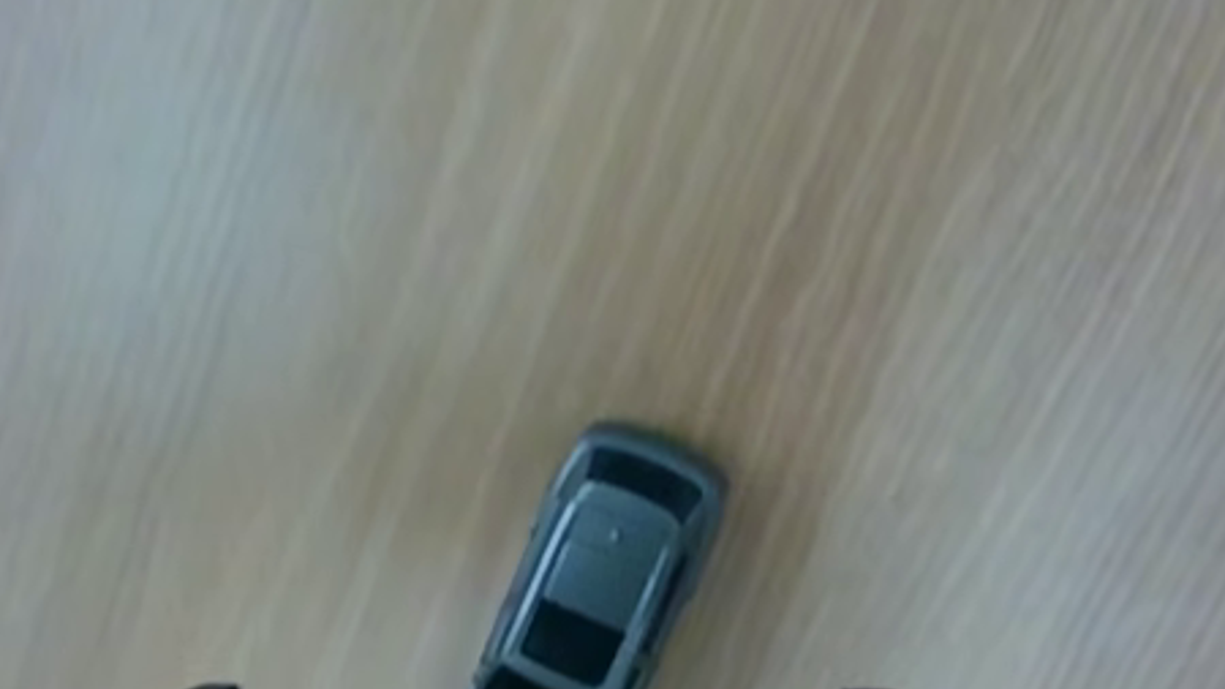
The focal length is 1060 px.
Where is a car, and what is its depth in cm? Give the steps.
Location: (583, 625)
Opposite edges: (508, 594), (657, 661)
Size in the image = √((657 - 508)² + (661 - 594)²) = 163 px
Physical size ≈ 2.5 cm
Distance = focal length × physical size / size in the image = 1060 × 2.5 / 163 = 16.3 cm
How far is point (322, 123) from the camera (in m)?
0.162
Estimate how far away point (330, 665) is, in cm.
17.8
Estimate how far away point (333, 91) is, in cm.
16.1
